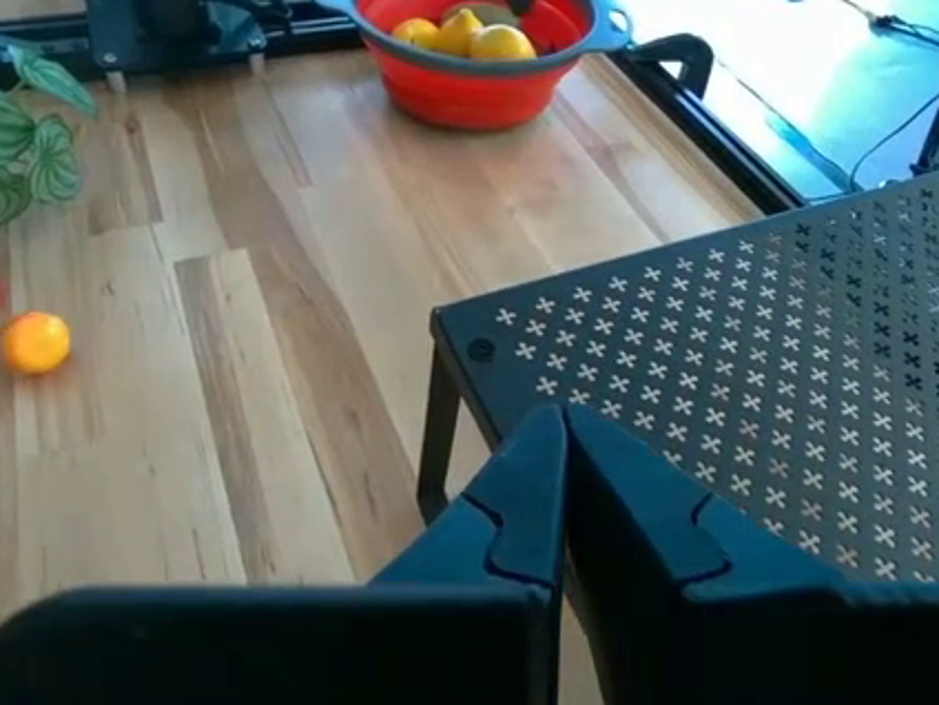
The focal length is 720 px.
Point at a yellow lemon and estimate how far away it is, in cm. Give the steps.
Position in the image: (501, 43)
Opposite edges: (472, 42), (528, 42)
Size in pixels = 528 - 472 = 56 px
True size ≈ 4.1 cm
Distance = focal length * true size / size in pixels = 720 * 4.1 / 56 = 52.7 cm
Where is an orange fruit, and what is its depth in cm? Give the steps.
Position in the image: (34, 335)
Opposite edges: (35, 313), (35, 373)
Size in pixels = 373 - 313 = 60 px
True size ≈ 3.1 cm
Distance = focal length * true size / size in pixels = 720 * 3.1 / 60 = 37.2 cm
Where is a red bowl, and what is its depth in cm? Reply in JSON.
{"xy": [461, 94], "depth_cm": 52.1}
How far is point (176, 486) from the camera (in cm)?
34.7
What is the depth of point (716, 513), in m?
0.070
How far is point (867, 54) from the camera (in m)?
2.796
